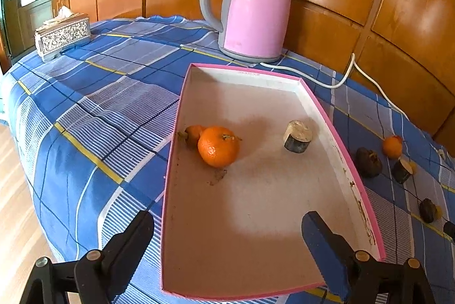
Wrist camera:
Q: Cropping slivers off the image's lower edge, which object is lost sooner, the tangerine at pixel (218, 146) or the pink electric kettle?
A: the tangerine
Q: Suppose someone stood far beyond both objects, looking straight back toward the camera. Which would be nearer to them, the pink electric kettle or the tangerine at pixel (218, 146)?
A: the pink electric kettle
